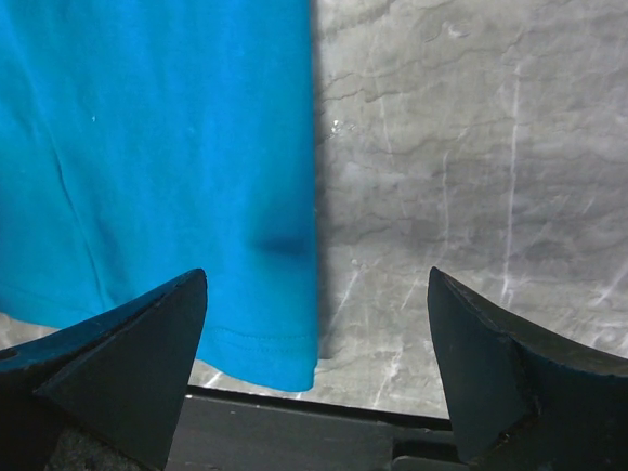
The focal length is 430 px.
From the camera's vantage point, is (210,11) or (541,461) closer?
(541,461)

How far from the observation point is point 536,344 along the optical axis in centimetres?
8.0

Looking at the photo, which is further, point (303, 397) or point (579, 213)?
point (303, 397)

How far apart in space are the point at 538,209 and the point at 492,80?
0.05m

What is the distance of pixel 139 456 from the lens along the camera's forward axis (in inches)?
3.94

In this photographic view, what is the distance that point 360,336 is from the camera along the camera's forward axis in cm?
19.7

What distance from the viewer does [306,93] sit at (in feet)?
0.47

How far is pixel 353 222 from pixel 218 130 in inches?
2.46

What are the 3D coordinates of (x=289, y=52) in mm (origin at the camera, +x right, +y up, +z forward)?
(-8, 61, 140)

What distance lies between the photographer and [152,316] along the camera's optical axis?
0.11 metres

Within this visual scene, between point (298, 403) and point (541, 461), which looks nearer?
point (541, 461)

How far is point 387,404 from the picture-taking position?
215 mm

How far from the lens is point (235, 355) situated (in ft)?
0.66

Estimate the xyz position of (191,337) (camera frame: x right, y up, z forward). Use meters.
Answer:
(-0.038, -0.031, 0.133)

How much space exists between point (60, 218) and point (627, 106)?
0.23 metres

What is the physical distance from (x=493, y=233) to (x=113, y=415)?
13.3 centimetres

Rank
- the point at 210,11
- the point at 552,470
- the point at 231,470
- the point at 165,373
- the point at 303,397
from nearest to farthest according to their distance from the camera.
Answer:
the point at 552,470, the point at 165,373, the point at 210,11, the point at 303,397, the point at 231,470

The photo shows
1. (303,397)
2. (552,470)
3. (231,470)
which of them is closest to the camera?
(552,470)

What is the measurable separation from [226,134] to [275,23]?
44 mm

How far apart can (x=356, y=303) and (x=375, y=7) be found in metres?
0.12

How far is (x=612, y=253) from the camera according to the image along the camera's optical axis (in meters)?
0.15

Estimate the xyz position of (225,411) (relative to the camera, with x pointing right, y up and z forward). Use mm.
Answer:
(-51, -102, 248)

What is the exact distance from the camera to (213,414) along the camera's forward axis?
251 millimetres
